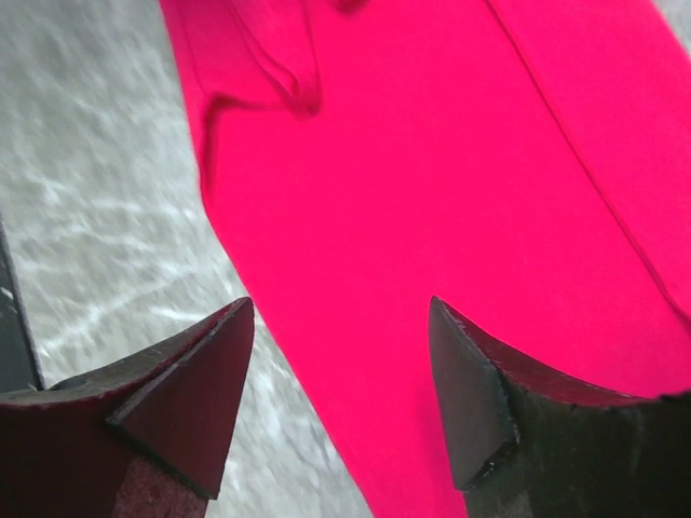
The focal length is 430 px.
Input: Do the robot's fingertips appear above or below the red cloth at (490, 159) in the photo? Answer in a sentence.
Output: The robot's fingertips appear below the red cloth at (490, 159) in the photo.
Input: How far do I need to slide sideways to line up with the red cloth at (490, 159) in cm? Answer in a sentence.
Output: Lining my fingers up with the red cloth takes a sideways move of 10.4 cm right.
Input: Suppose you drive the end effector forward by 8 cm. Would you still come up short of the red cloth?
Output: Yes.
